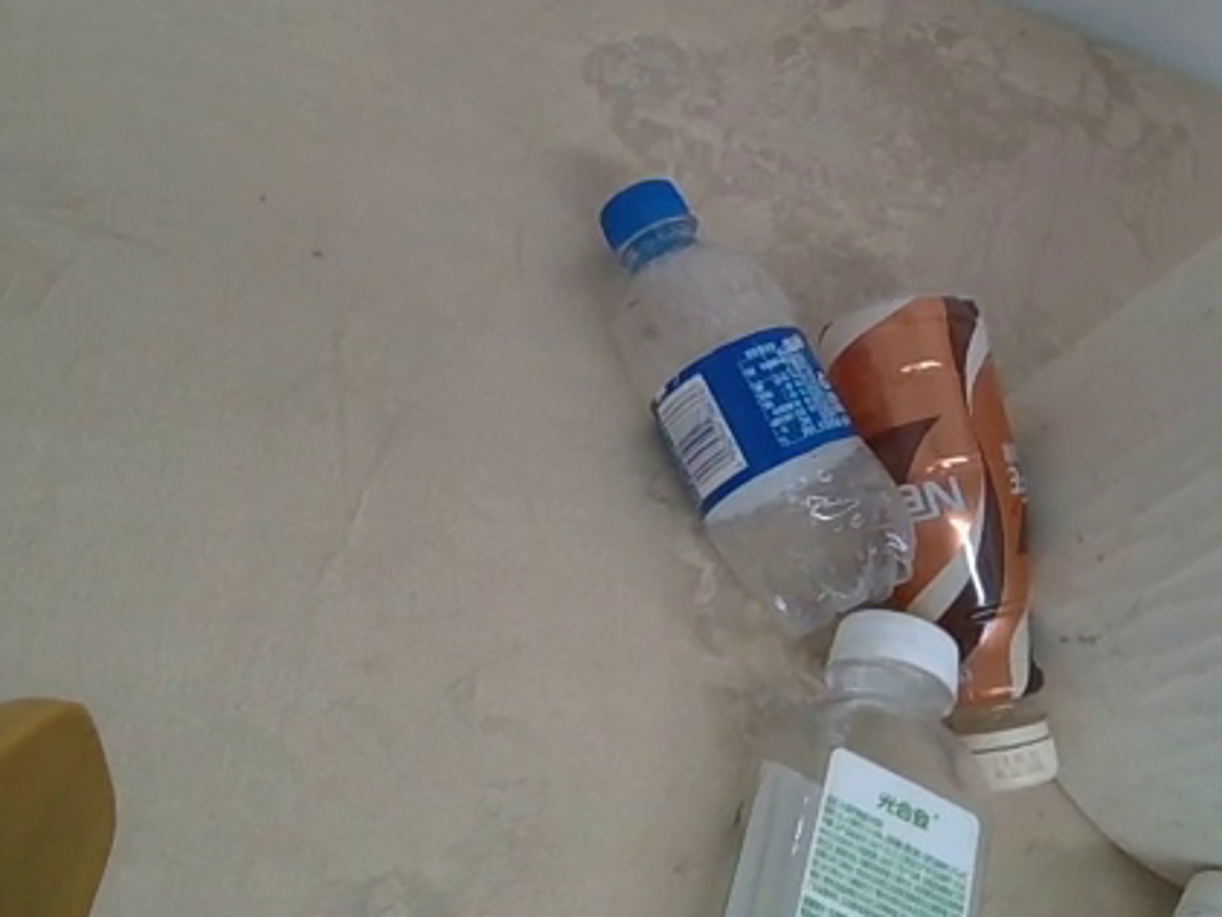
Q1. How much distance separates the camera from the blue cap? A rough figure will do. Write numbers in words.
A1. three hundred eighty-eight millimetres

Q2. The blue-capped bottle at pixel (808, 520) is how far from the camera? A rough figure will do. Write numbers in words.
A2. three hundred thirty-three millimetres

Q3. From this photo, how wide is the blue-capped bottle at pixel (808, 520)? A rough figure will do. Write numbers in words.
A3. fifty-three millimetres

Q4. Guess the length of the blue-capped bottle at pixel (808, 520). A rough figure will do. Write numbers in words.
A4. one hundred fifty-eight millimetres

